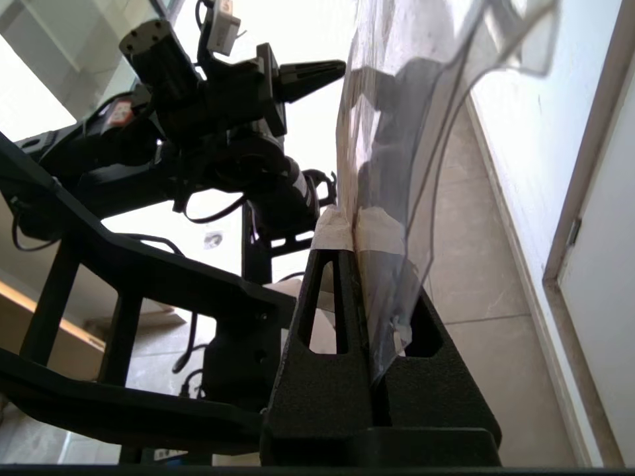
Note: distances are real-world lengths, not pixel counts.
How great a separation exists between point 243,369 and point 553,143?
924mm

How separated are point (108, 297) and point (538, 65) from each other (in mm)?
1375

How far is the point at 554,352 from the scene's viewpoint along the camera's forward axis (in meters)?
1.183

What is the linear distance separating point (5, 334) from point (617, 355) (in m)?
1.539

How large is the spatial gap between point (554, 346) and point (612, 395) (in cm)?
24.6

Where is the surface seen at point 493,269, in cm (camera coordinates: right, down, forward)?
(60.7, 10.9, 147.8)

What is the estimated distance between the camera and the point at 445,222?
165.6 centimetres

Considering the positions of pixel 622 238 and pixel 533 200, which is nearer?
pixel 622 238

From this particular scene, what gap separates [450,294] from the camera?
147.6 cm

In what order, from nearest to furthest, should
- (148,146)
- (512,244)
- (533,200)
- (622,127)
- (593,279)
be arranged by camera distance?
(148,146) < (622,127) < (593,279) < (533,200) < (512,244)

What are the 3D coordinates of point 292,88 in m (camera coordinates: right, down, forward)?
(-0.026, -0.154, 0.444)

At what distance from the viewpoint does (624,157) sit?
705 mm

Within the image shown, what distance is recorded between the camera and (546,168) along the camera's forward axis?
101.0 centimetres

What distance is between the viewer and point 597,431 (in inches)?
38.45

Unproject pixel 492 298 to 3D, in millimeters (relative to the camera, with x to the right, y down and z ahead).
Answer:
(579, 201, 1419)

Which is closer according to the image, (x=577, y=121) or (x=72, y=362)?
(x=577, y=121)

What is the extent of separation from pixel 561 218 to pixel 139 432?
3.369 feet

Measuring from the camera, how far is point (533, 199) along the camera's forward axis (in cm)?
116.2

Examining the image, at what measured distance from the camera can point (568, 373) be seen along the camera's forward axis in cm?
108.4

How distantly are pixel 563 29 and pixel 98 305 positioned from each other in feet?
4.839

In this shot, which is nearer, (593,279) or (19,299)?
(593,279)

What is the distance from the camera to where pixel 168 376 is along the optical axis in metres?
1.447

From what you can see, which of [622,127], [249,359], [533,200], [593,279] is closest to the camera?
[249,359]
